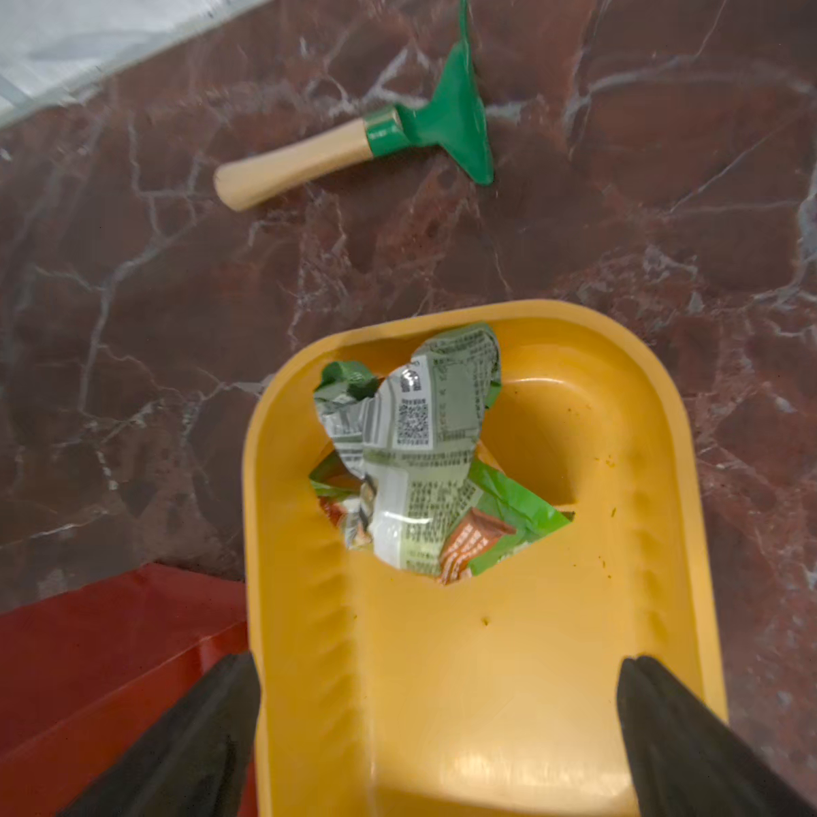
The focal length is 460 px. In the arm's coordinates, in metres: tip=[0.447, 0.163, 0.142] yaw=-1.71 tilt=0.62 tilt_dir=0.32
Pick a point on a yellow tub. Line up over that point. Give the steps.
Yellow tub: pixel (503, 707)
Where the gripper would land: (517, 554)
Gap right in the image: about -0.007 m
Gap up in the image: about -0.065 m
Image right, in the arm's axes = (cos(yaw), sin(yaw)) = (cos(-1.71), sin(-1.71)) = (-0.139, -0.990)
Image up, in the arm's axes = (-sin(yaw), cos(yaw)) = (0.990, -0.139)
Move = gap right * image right + gap up * image up = -0.007 * (-0.139, -0.990) + (-0.065) * (0.990, -0.139) = (-0.063, 0.016) m
Goal = tip + move = (0.447, 0.163) + (-0.063, 0.016) = (0.384, 0.179) m
Distance to move = sqrt((-0.063)^2 + 0.016^2) = 0.065 m
Lined up before the move (within 0.02 m)? 0.065 >= 0.02, so no
